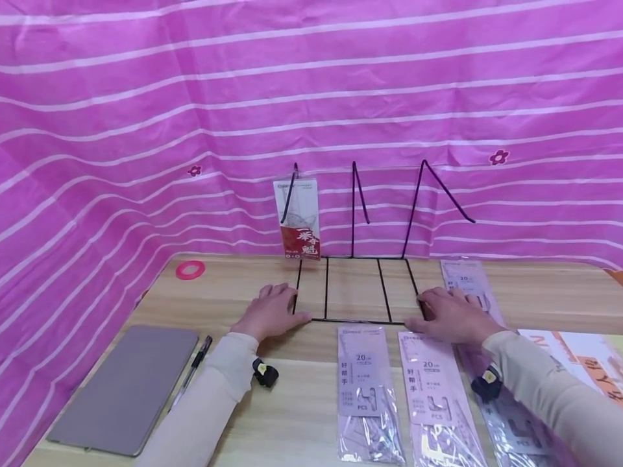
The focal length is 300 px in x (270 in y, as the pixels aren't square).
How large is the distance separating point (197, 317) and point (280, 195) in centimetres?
32.0

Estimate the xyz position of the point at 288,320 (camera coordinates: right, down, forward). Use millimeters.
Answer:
(-42, 173, 538)

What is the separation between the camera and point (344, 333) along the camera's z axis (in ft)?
1.829

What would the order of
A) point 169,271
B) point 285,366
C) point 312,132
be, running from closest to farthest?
point 285,366 < point 312,132 < point 169,271

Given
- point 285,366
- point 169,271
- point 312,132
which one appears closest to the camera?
point 285,366

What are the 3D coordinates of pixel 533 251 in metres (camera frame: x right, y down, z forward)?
(0.487, 0.044, 0.704)

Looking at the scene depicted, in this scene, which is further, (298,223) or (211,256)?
(211,256)

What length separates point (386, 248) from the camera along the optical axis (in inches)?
28.86

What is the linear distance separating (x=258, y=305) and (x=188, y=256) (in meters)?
0.324

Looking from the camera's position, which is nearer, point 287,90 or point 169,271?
point 287,90

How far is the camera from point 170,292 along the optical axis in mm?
646

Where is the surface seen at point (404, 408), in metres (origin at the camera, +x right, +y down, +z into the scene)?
(0.134, 0.282, 0.450)

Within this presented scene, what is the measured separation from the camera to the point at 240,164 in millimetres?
581

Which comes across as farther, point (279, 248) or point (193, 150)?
point (279, 248)

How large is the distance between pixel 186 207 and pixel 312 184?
0.295 meters

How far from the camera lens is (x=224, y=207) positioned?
0.679 metres

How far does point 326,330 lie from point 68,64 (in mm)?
595

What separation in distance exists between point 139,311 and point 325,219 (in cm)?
45.0

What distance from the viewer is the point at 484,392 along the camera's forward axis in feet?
1.474

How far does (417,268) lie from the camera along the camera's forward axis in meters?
0.719

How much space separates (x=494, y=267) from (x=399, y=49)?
1.746 ft

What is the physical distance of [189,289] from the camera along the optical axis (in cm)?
65.8

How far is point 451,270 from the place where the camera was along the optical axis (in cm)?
70.8
